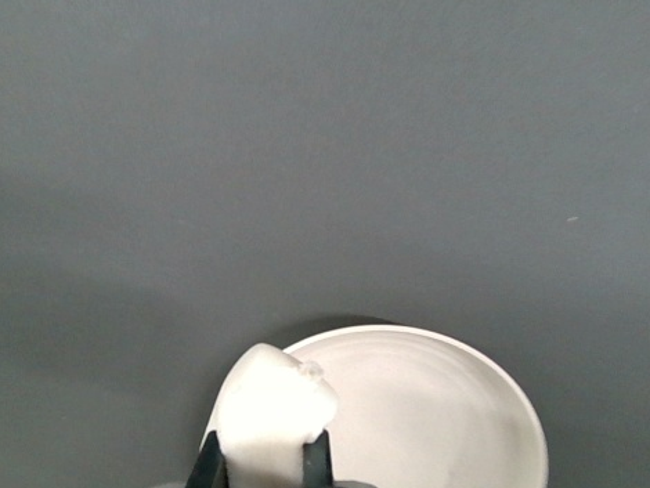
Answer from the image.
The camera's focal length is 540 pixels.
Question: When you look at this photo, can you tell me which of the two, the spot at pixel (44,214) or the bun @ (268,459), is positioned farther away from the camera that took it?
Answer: spot at pixel (44,214)

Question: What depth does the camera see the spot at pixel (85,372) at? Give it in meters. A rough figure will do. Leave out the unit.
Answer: 0.32

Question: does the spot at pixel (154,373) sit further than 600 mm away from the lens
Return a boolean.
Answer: false

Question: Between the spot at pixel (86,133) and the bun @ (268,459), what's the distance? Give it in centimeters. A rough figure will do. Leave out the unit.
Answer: 22

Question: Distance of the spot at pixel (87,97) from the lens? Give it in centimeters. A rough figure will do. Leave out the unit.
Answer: 28

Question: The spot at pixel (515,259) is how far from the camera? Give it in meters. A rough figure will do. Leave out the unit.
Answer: 0.30

